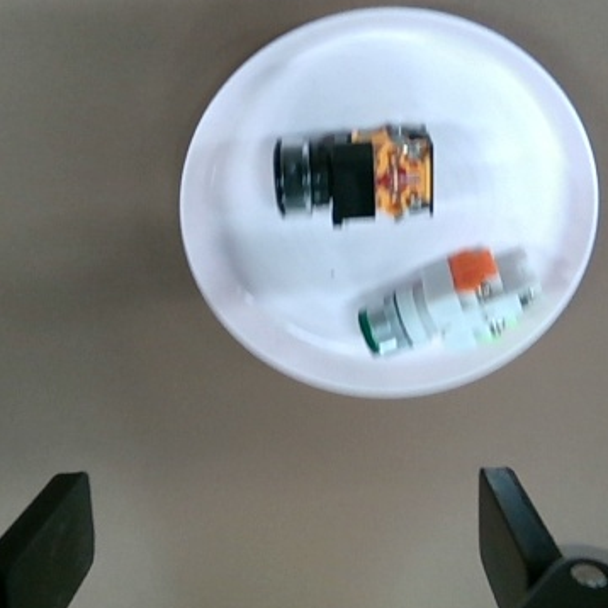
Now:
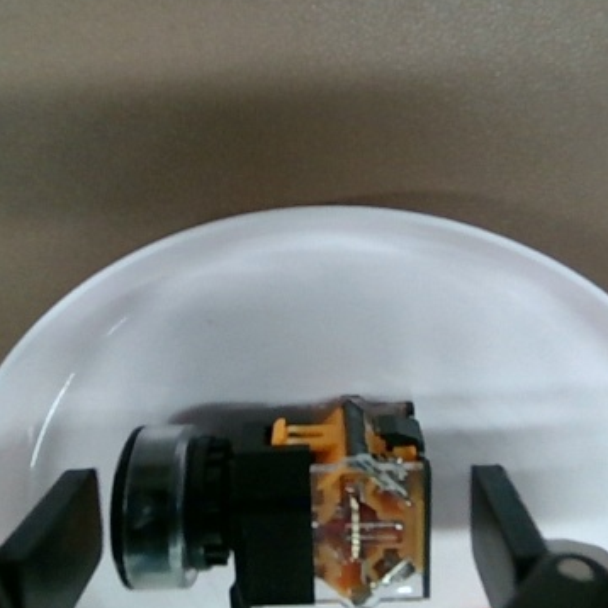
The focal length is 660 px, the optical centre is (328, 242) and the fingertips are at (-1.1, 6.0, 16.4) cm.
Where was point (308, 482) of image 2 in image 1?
[371, 155]
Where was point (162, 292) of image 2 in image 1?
[289, 64]
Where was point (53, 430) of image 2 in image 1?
[236, 141]
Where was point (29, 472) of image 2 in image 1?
[225, 165]
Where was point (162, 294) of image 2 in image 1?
[289, 65]
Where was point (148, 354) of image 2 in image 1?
[282, 101]
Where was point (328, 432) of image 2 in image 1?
[380, 135]
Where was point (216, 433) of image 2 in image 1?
[322, 139]
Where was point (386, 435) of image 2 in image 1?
[410, 135]
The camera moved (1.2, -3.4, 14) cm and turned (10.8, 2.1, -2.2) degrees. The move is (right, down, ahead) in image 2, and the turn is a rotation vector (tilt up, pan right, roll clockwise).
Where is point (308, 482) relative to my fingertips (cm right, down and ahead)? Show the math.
Match in image 1: (371, 155)
Lens distortion: small
Corrected for the turn = (371, 155) rotated by (-10.8, -2.1, 2.2) degrees = (347, 281)
Disparity in y = 281 - 482 = -201 px
Pixels from centre = 281 - 242 = 39 px
Depth = (focal length * move down - pixels from centre * move ahead) / disparity = (660 * (-3.4) - 39 * 14) / (-201) = (-2244 - 546) / (-201) = -2790 / (-201) = 13.9 cm
Right of the camera = (x - centre x) * depth / focal length = (308 - 328) * 13.9 / 660 = -0.4 cm
Down from the camera = (y - centre y) * depth / focal length = (482 - 242) * 13.9 / 660 = 5.1 cm
From the fingertips = (right, down, depth) - fingertips = (-0.4, 5.1, 13.9) - (-1.1, 6.0, 16.4) = (0.7, -0.9, -2.5) cm
If I closed now, would that point be between the fingertips? maybe
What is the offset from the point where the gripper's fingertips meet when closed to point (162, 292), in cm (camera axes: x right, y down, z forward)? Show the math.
Match in image 1: (289, 64)
Lens distortion: small
Corrected for the turn = (289, 64) rotated by (-10.8, -2.1, 2.2) degrees = (271, 190)
Disparity in x = 271 - 162 = 109 px
Pixels from centre = 271 - 328 = -57 px
Depth = (focal length * move right - pixels from centre * move ahead) / disparity = (660 * 1.2 - (-57) * 14) / 109 = (792 - (-798)) / 109 = 1590 / 109 = 14.6 cm
Right of the camera = (x - centre x) * depth / focal length = (162 - 328) * 14.6 / 660 = -3.7 cm
Down from the camera = (y - centre y) * depth / focal length = (292 - 242) * 14.6 / 660 = 1.1 cm
From the fingertips = (right, down, depth) - fingertips = (-3.7, 1.1, 14.6) - (-1.1, 6.0, 16.4) = (-2.6, -4.9, -1.8) cm
If I closed now, would that point be between the fingertips? no
